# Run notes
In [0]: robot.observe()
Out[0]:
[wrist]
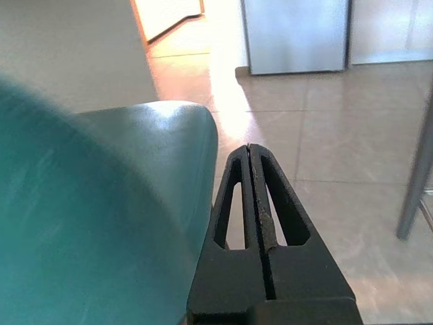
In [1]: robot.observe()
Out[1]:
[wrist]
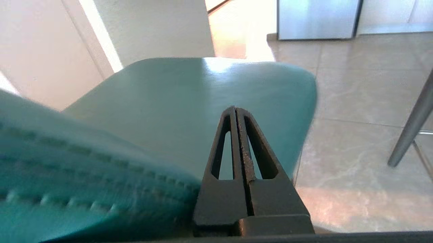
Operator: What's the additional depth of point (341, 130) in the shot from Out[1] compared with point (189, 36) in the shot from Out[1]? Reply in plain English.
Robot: Along the optical axis, point (341, 130) in the shot from Out[1] is offset behind point (189, 36) in the shot from Out[1] by 16 cm.
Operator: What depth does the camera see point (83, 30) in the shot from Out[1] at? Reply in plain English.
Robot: The camera depth at point (83, 30) in the shot from Out[1] is 153 cm.
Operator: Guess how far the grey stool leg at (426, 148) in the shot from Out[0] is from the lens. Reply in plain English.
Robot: Seen from the camera, the grey stool leg at (426, 148) in the shot from Out[0] lies at a depth of 73 cm.
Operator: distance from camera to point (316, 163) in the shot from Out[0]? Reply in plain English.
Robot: In camera coordinates, point (316, 163) in the shot from Out[0] has a depth of 130 cm.
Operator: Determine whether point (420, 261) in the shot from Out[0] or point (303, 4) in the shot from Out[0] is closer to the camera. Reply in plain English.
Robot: In the depth comparison of point (420, 261) in the shot from Out[0] and point (303, 4) in the shot from Out[0], the closer one is point (420, 261) in the shot from Out[0].
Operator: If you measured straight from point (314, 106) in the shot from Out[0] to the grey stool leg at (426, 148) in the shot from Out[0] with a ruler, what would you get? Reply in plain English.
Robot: The distance of point (314, 106) in the shot from Out[0] from the grey stool leg at (426, 148) in the shot from Out[0] is about 102 cm.
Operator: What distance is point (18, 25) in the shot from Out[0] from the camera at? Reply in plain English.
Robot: The camera is separated from point (18, 25) in the shot from Out[0] by 65 cm.
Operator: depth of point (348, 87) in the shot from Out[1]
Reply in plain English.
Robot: From where the picture was taken, point (348, 87) in the shot from Out[1] is about 134 cm away.
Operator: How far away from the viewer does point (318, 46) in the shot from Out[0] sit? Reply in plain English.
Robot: Point (318, 46) in the shot from Out[0] lies at roughly 196 cm from the camera.
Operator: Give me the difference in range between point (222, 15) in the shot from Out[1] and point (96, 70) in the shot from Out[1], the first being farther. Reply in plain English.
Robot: Measured from the camera, point (222, 15) in the shot from Out[1] sits behind point (96, 70) in the shot from Out[1] by 137 cm.
